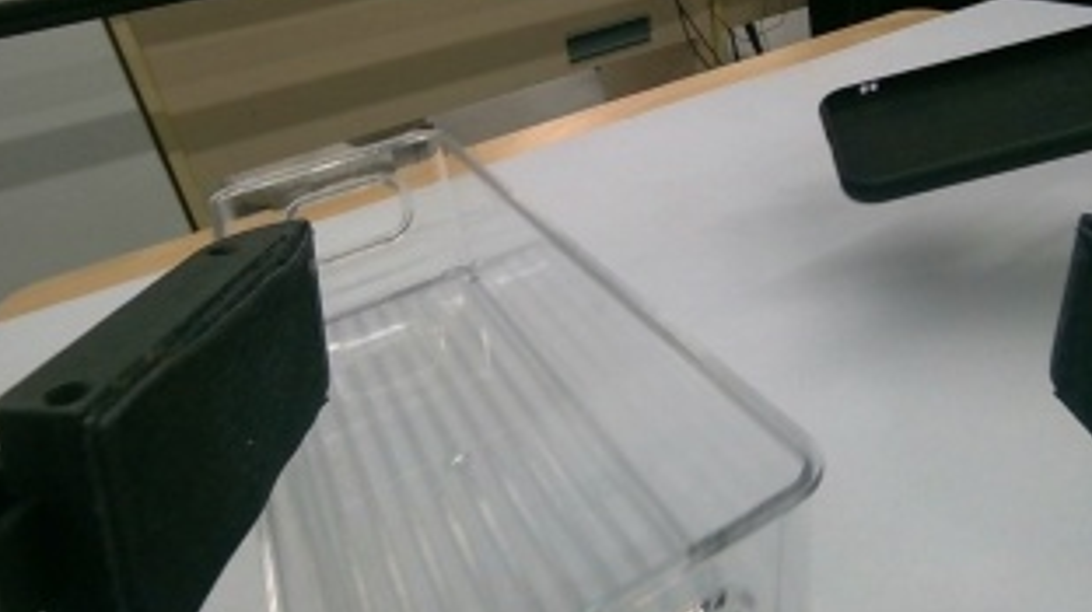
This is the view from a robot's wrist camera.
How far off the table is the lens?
About 188 millimeters
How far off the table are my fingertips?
About 130 millimeters
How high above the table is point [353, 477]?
About 0 millimeters
